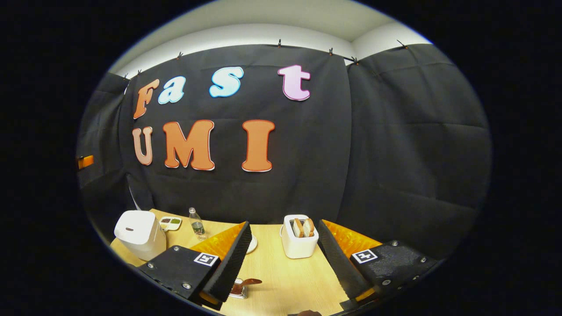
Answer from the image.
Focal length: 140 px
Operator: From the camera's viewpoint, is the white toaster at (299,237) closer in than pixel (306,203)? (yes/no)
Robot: Yes
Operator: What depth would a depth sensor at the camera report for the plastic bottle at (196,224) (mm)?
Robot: 510 millimetres
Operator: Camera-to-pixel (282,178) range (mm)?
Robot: 756 millimetres
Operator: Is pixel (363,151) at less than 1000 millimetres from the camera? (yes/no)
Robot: Yes
